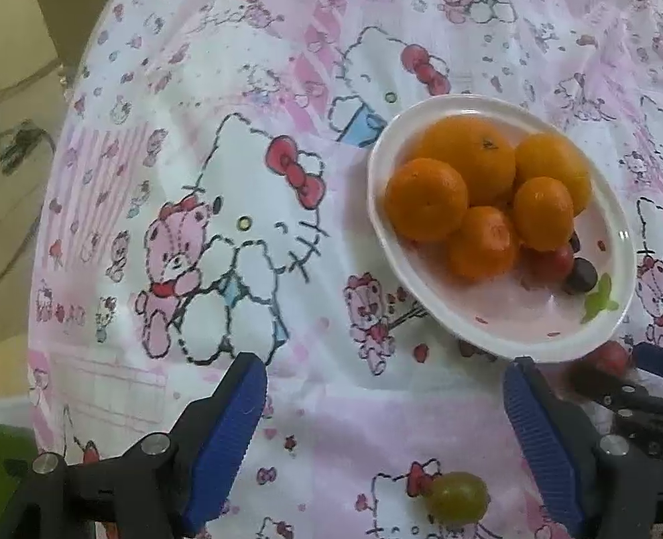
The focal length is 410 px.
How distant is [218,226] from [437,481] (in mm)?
167

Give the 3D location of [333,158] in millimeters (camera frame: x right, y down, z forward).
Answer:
(0, -68, 246)

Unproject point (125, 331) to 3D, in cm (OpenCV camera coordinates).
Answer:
(-10.5, 3.1, 18.9)

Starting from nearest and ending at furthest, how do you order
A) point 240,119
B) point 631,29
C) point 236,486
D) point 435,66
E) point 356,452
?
1. point 236,486
2. point 356,452
3. point 240,119
4. point 435,66
5. point 631,29

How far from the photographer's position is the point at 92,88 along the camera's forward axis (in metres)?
0.246

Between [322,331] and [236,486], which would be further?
[322,331]

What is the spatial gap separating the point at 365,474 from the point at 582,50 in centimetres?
44.5

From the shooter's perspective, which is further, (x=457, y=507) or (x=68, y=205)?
(x=68, y=205)

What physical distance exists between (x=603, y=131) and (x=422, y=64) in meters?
0.180

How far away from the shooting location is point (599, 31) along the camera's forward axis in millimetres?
355

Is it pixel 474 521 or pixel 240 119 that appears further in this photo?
pixel 240 119

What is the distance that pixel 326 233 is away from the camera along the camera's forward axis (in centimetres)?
22.3

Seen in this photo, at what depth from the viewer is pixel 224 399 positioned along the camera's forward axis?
96 mm

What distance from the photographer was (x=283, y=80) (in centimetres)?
25.6

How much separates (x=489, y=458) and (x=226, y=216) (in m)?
0.191

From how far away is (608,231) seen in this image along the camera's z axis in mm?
253

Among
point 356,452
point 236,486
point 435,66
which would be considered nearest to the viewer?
point 236,486

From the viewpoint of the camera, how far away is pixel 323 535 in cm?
16.4

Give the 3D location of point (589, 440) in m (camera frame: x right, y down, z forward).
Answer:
(0.052, 0.036, 0.067)

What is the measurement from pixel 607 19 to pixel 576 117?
236 mm

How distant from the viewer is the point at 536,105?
11.72 inches

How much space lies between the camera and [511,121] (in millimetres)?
276

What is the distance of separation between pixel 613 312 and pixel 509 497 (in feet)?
0.435
